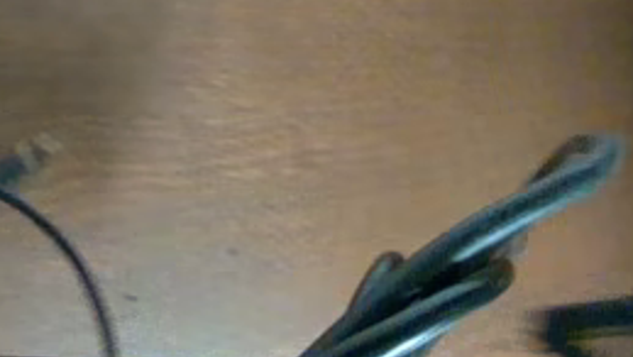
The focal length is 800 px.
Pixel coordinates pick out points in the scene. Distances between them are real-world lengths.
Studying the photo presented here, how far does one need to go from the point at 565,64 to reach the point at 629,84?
0.479 ft

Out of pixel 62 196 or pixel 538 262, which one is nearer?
pixel 62 196

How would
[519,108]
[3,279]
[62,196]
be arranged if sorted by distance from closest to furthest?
1. [3,279]
2. [62,196]
3. [519,108]

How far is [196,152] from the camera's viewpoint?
0.405 metres

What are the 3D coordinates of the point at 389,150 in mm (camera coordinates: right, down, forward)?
(45, -17, 536)

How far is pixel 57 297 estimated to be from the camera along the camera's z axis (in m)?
0.333

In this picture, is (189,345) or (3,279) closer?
(3,279)

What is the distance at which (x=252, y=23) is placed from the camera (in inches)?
17.58

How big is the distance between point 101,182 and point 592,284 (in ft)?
1.788

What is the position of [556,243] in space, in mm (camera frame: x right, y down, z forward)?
(199, 57, 716)

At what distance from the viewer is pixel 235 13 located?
437 millimetres

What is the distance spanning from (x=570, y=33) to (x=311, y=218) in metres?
0.400

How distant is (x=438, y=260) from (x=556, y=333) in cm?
24.1

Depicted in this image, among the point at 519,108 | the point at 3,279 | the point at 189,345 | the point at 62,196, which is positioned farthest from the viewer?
the point at 519,108

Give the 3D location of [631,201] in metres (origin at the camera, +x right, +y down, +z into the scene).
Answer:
(0.307, 0.026, 0.851)

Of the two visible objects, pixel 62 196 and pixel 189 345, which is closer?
pixel 62 196

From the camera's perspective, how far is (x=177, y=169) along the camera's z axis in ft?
1.292

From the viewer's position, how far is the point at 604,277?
78.8 cm

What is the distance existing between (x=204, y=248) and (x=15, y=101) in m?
0.125

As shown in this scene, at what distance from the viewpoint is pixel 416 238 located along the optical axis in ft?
1.816

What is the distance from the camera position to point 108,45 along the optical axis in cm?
36.8

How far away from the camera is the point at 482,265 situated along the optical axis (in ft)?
0.368

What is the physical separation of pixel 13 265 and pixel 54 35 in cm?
10.5
